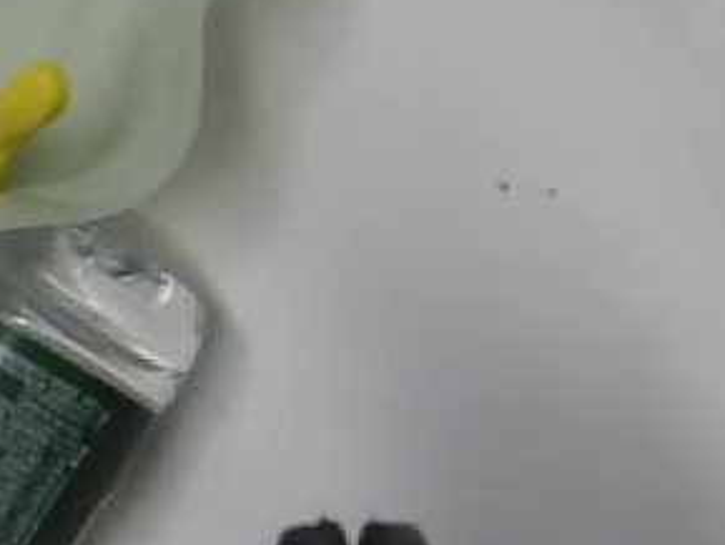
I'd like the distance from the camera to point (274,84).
The depth is 32 cm.
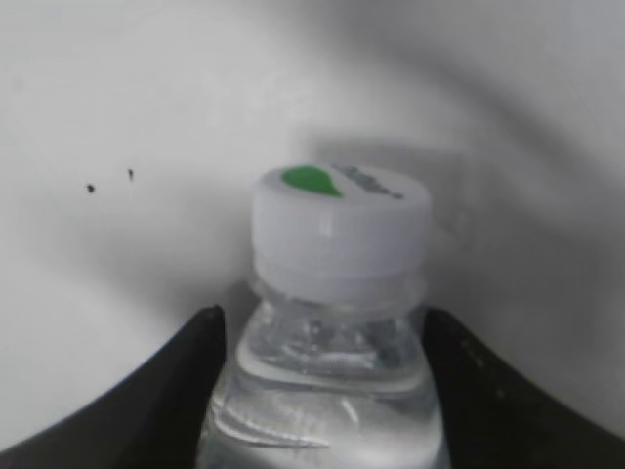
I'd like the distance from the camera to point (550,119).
The depth is 10 cm.
